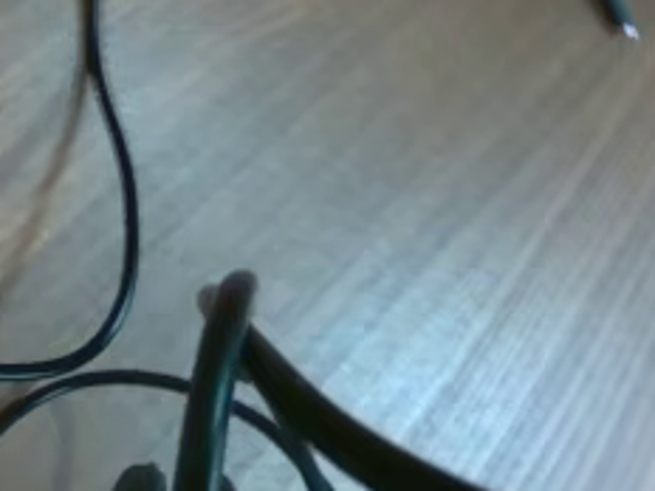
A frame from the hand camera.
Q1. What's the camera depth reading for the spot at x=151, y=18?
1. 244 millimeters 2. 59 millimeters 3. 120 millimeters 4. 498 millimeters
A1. 1

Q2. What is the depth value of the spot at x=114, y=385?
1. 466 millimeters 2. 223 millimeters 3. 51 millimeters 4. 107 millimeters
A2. 2

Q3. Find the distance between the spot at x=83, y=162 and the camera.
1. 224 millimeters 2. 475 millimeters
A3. 1

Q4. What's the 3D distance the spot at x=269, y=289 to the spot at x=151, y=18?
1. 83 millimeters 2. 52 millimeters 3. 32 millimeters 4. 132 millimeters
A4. 1

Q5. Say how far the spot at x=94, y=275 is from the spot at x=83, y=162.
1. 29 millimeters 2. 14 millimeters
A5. 1

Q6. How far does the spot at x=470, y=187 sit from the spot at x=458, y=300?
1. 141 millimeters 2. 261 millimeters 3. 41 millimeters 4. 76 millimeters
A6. 3

